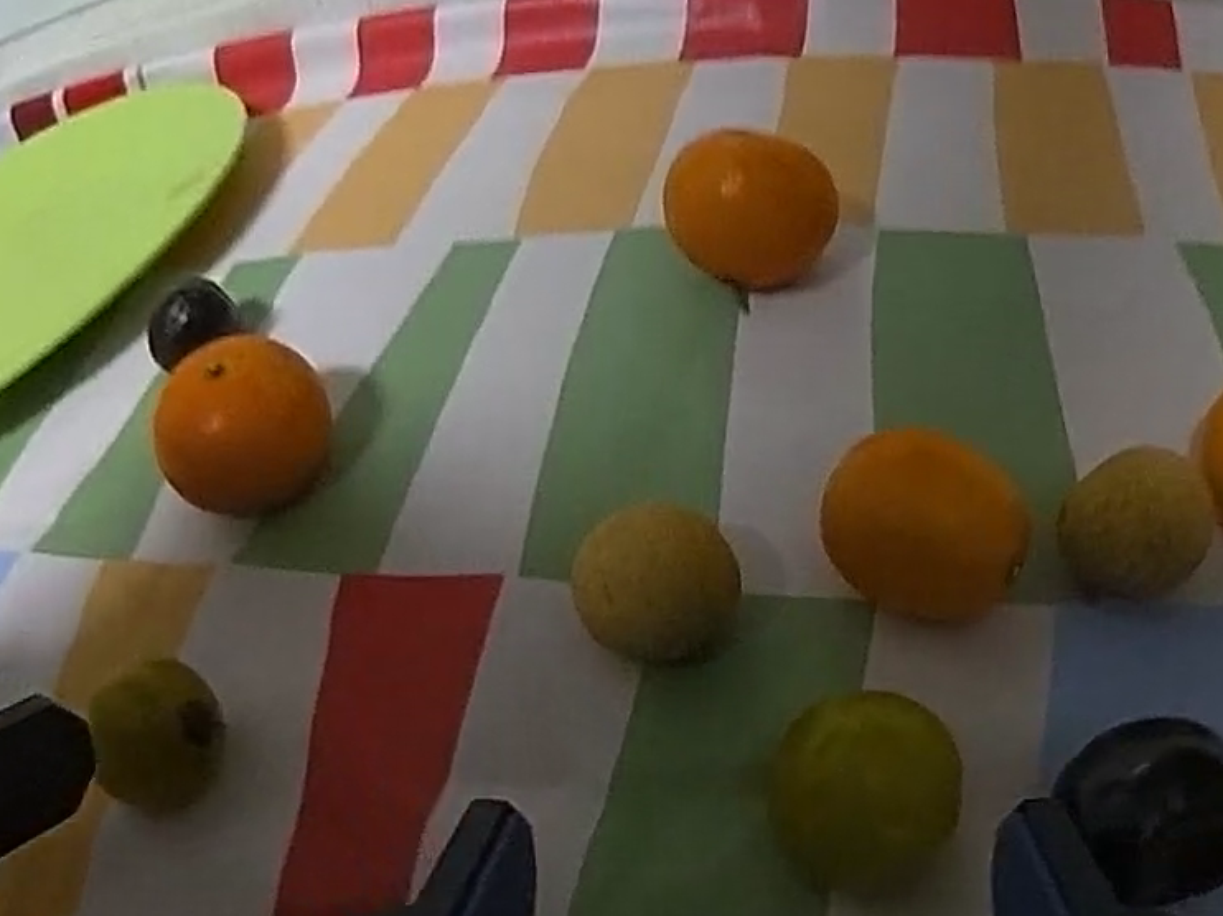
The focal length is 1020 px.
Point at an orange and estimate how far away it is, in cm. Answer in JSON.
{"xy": [927, 524], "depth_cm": 16.2}
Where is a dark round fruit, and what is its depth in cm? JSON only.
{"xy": [1164, 799], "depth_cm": 12.9}
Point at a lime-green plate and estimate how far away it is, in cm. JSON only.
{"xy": [10, 264], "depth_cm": 30.3}
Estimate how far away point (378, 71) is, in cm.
34.8
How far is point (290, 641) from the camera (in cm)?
18.6
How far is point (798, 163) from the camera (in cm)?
21.9
